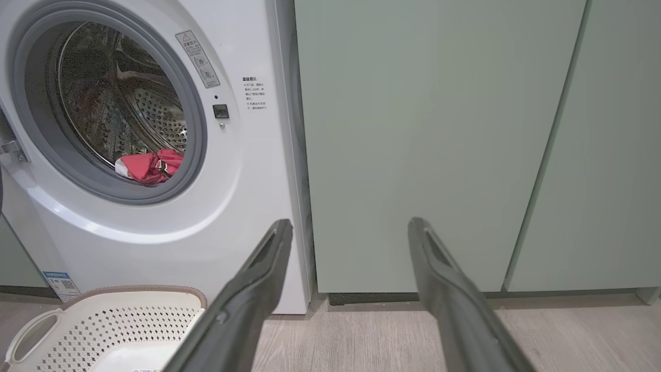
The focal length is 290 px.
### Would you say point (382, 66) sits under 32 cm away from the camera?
No

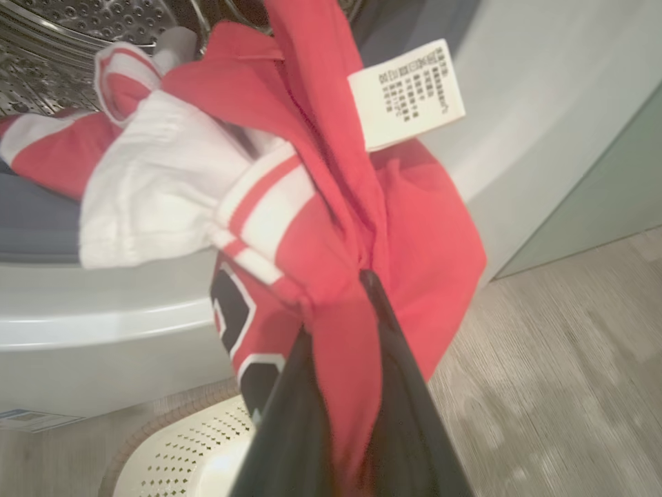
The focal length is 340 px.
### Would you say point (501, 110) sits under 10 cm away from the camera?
No

